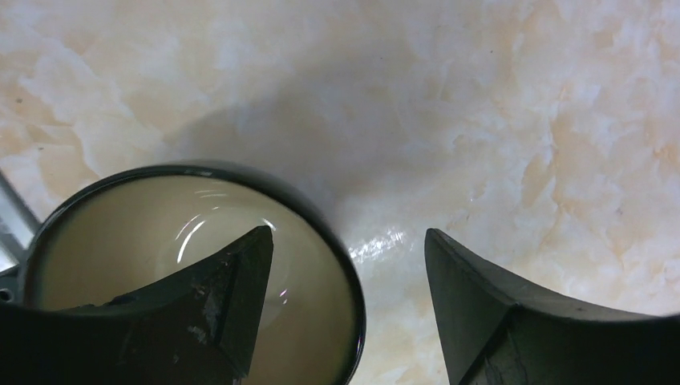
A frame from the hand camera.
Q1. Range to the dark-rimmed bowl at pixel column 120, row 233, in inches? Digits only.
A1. 5.7

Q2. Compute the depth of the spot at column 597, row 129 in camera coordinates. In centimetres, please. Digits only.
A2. 17.9

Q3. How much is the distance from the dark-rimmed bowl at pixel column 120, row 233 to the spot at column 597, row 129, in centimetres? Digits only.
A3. 23.4

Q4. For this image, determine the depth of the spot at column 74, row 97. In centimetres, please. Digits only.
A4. 16.2

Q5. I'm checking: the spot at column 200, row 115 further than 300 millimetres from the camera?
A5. nope

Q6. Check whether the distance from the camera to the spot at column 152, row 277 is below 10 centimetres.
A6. nope

